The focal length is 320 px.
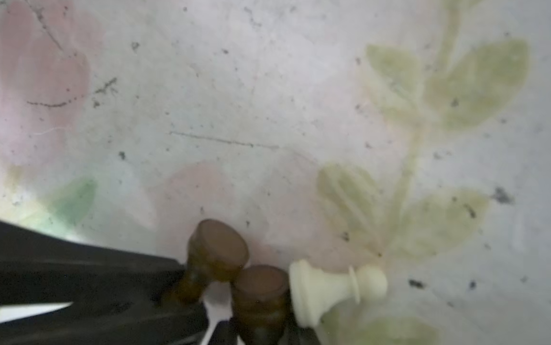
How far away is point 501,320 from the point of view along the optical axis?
0.08 meters

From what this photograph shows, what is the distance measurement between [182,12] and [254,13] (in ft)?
0.08

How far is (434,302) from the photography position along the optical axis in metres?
0.09

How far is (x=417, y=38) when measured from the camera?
7.9 cm

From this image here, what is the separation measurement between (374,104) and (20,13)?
0.452ft

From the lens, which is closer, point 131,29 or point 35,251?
point 35,251

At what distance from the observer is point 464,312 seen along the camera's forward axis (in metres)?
0.09

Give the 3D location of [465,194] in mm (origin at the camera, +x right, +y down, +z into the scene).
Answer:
(46, 5, 82)

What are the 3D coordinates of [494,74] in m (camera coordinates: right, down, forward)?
(0.050, -0.021, 0.076)

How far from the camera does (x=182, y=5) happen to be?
0.10 meters

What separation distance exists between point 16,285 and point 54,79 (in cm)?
8.4

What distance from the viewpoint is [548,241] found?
0.08 m

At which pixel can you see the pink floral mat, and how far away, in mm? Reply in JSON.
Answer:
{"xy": [251, 45], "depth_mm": 92}

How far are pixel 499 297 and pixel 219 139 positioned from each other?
0.08 meters

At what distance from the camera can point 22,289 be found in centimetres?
6.4

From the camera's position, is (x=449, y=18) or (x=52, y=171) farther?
(x=52, y=171)

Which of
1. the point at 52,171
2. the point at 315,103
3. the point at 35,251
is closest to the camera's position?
the point at 35,251

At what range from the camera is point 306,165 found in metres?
0.09
